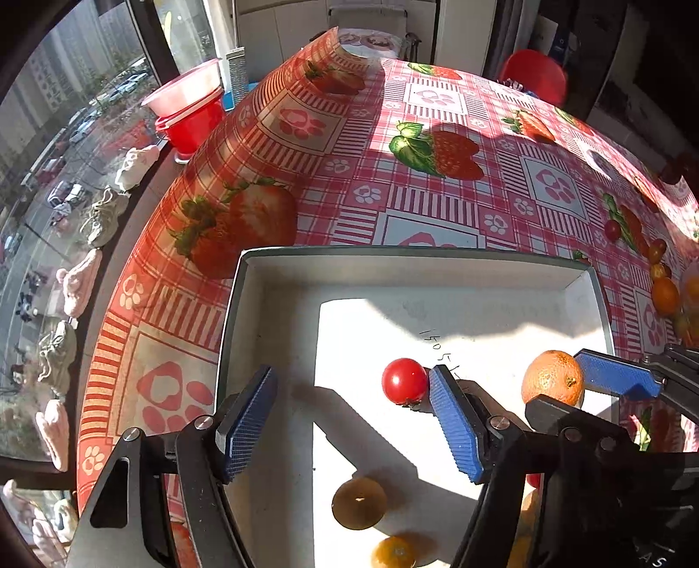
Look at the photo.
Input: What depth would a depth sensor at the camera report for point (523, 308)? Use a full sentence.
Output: Seen from the camera, point (523, 308) lies at a depth of 14.3 centimetres.
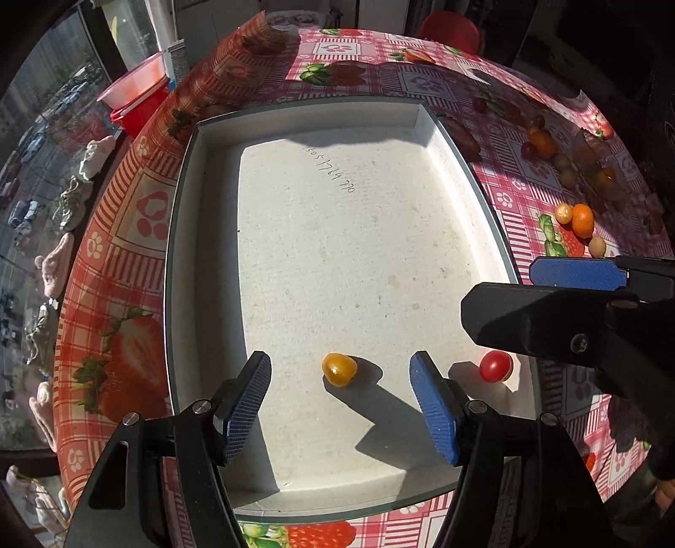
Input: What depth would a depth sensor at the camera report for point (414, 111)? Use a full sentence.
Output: Seen from the camera, point (414, 111) lies at a depth of 19.8 centimetres.
